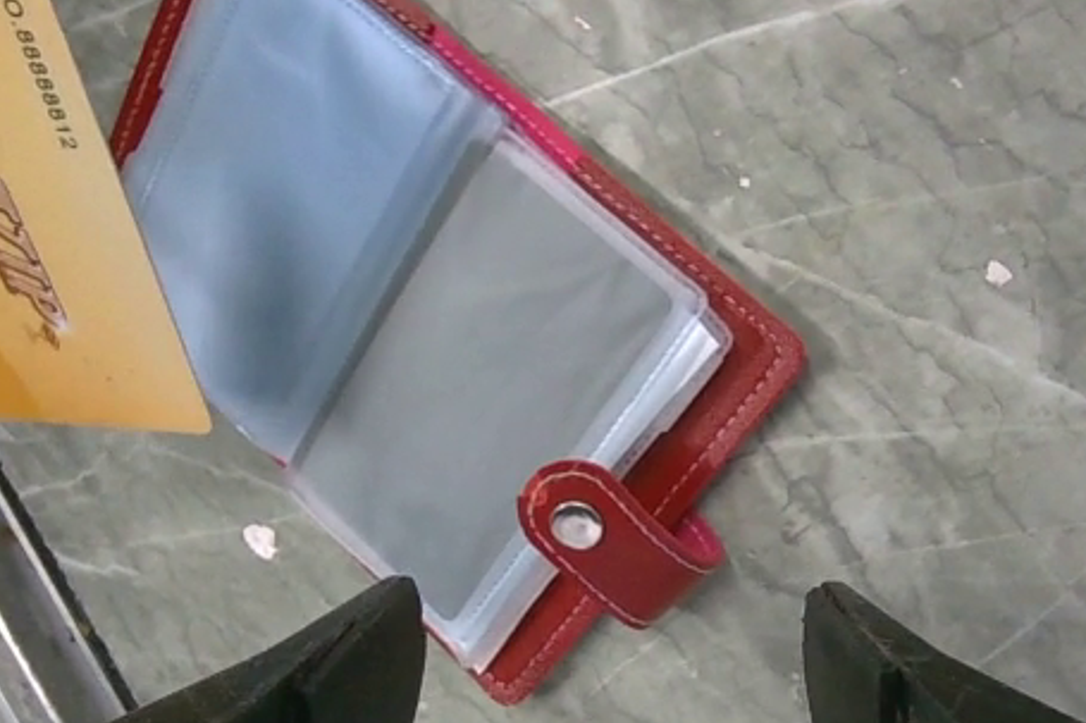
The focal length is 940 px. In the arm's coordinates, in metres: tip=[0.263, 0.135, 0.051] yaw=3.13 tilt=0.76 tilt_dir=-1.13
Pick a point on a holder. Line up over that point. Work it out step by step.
Holder: pixel (516, 289)
Spot straight below the gripper: (679, 551)
Offset right in the picture: about -0.039 m
Offset up in the picture: about 0.047 m
Picture right, in the arm's axes = (cos(yaw), sin(yaw)) = (cos(3.13), sin(3.13)) = (-1.000, 0.012)
Picture up, in the arm's axes = (-sin(yaw), cos(yaw)) = (-0.012, -1.000)
Move = offset right * picture right + offset up * picture up = -0.039 * (-1.000, 0.012) + 0.047 * (-0.012, -1.000) = (0.038, -0.047) m
Goal = tip + move = (0.263, 0.135) + (0.038, -0.047) = (0.301, 0.088) m
Length of the move = sqrt(0.038^2 + (-0.047)^2) = 0.060 m
Lined up before moving (within 0.02 m)? 0.060 >= 0.02, so no
